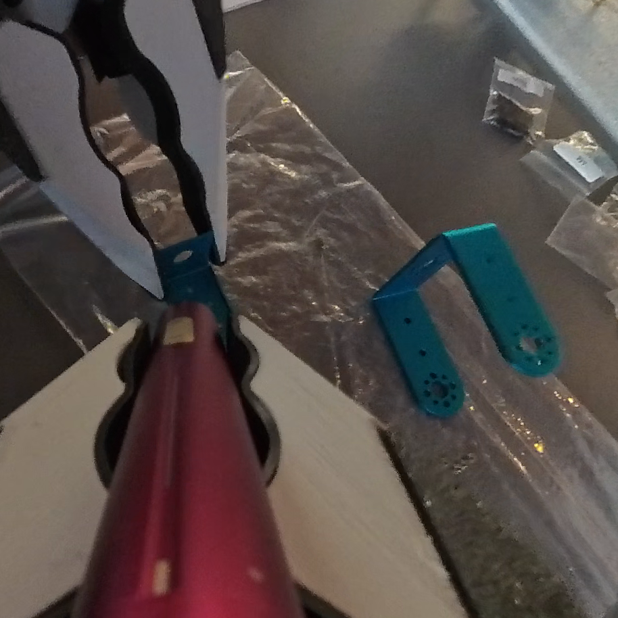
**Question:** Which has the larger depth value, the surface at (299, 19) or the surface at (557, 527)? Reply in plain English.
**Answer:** It would be the surface at (299, 19).

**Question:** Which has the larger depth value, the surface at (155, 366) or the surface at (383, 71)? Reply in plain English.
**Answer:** It would be the surface at (383, 71).

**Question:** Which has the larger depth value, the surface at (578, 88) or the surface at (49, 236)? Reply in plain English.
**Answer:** It would be the surface at (578, 88).

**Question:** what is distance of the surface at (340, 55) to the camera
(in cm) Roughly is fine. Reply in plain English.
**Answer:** Roughly 35 cm.

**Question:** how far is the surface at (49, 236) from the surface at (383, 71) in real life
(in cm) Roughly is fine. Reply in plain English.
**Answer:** About 22 cm, straight-line.

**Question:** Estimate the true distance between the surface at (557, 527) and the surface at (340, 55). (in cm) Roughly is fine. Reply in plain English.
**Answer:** roughly 27 cm

